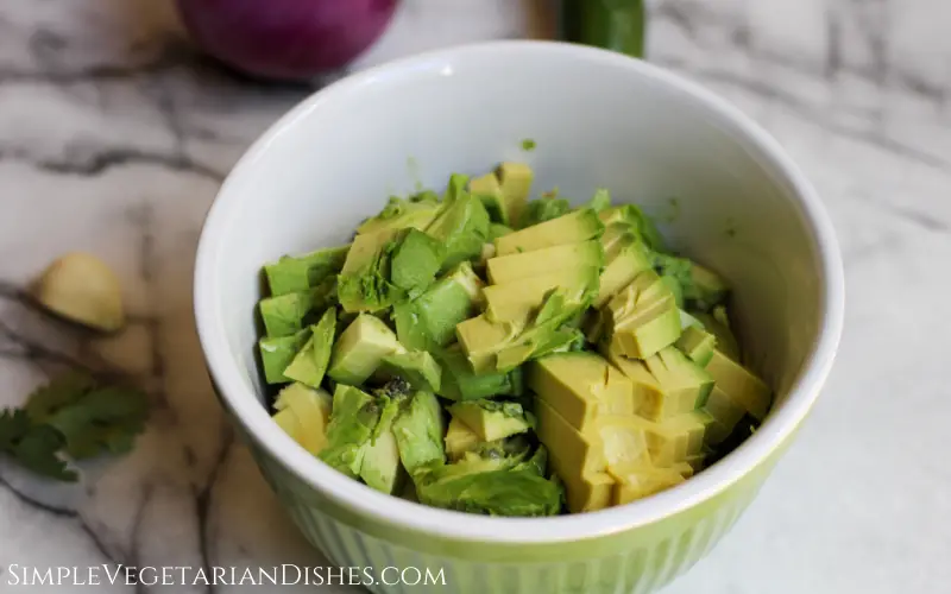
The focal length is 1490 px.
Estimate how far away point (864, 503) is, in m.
0.40
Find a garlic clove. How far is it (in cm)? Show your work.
Pixel: (83, 291)
Edges: (46, 270), (124, 316)
Apparent size = √((124 − 46)² + (316 − 270)²) = 91 px
Real size ≈ 2.6 cm
Distance = focal length × real size ÷ apparent size = 1490 × 2.6 ÷ 91 = 42.6 cm
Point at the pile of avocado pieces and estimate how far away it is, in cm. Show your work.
Pixel: (505, 352)
Edges: (266, 330), (769, 391)
Apparent size = √((769 − 266)² + (391 − 330)²) = 507 px
Real size ≈ 12.3 cm
Distance = focal length × real size ÷ apparent size = 1490 × 12.3 ÷ 507 = 36.1 cm
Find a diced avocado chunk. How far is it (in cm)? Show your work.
Pixel: (493, 493)
Edges: (416, 490), (561, 495)
Apparent size = √((561 − 416)² + (495 − 490)²) = 145 px
Real size ≈ 3.3 cm
Distance = focal length × real size ÷ apparent size = 1490 × 3.3 ÷ 145 = 33.9 cm
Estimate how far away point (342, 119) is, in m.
0.40
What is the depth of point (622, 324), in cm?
35.9
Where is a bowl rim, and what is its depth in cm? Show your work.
Pixel: (527, 525)
Edges: (208, 354), (841, 302)
Apparent size = √((841 − 208)² + (354 − 302)²) = 635 px
Real size ≈ 14.1 cm
Distance = focal length × real size ÷ apparent size = 1490 × 14.1 ÷ 635 = 33.1 cm
